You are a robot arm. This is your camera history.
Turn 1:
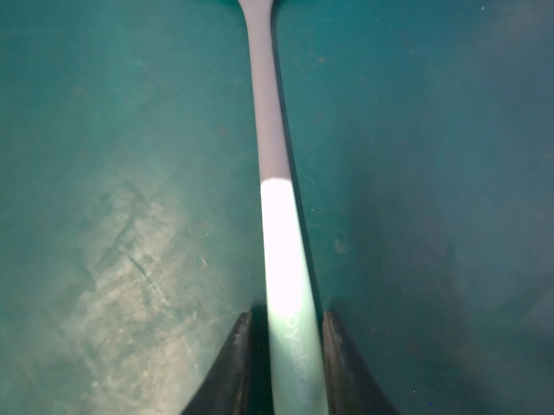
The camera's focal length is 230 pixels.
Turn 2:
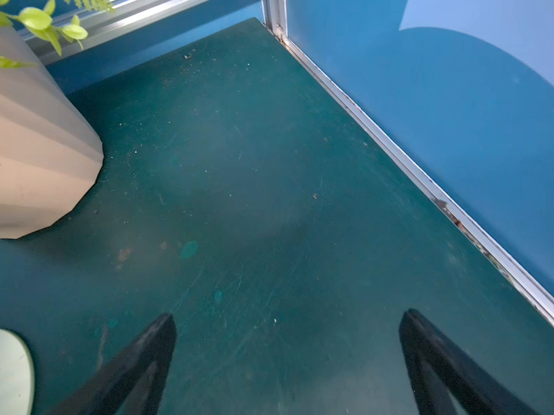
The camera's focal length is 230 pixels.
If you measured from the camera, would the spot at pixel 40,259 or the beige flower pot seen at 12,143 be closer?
The beige flower pot seen at 12,143.
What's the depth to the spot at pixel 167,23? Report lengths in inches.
14.6 inches.
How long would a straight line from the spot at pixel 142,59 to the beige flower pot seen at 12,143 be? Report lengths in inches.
10.4 inches.
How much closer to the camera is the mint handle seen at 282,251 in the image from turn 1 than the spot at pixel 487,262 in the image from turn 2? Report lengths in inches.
4.5 inches.
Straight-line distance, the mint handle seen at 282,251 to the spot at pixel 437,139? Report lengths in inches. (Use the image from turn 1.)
4.0 inches.
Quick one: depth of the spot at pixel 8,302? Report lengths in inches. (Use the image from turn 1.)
3.8 inches.
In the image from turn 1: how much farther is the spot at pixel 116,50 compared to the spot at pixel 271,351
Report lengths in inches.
1.0 inches.
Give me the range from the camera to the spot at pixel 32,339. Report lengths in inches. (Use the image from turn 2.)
8.8 inches.
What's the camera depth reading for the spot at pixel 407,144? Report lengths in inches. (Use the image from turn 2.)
11.5 inches.
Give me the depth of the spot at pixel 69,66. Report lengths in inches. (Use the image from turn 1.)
4.5 inches.
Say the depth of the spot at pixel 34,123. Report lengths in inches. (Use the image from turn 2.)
8.0 inches.
